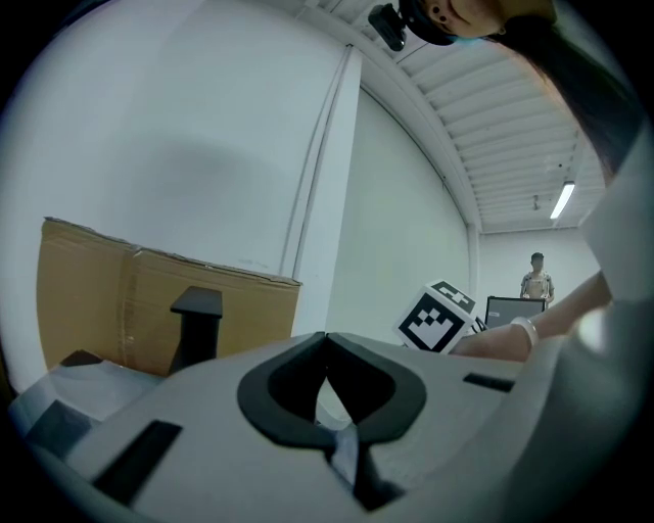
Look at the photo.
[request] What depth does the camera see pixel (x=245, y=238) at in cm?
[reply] Roughly 29.4 cm
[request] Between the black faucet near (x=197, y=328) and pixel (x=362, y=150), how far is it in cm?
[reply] Roughly 103.9 cm
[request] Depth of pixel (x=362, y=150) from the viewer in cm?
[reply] Roughly 79.2 cm
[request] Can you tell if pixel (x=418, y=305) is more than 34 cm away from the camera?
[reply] No
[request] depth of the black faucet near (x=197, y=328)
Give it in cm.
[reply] Roughly 13.4 cm
